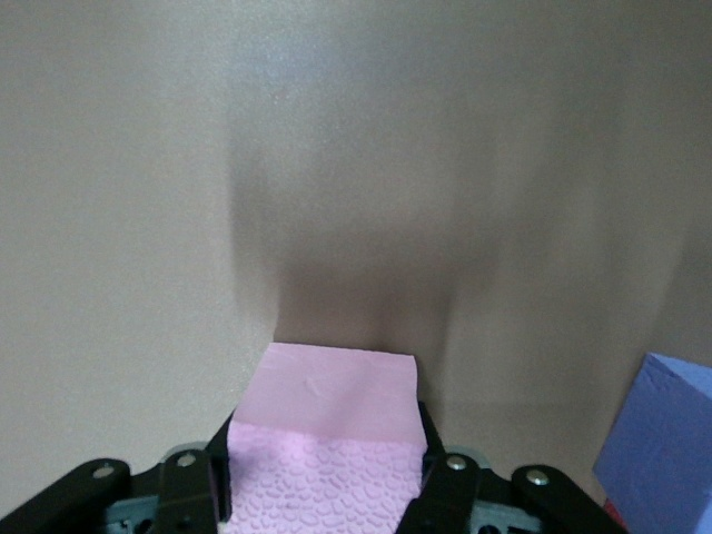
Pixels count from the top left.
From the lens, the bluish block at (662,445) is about 0.155 meters away.
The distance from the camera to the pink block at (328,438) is 0.122 meters.
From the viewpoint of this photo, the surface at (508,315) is 0.176 meters away.
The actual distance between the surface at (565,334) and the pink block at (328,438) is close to 0.112 meters.
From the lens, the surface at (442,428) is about 0.188 meters away.
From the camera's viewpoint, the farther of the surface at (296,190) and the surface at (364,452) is the surface at (296,190).
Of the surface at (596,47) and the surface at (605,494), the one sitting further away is the surface at (605,494).
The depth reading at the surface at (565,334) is 0.178 meters.
